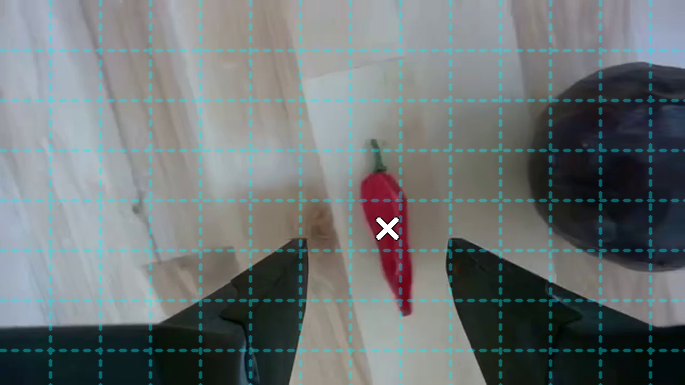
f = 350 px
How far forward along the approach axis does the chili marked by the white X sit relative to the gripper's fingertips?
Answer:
1.1in
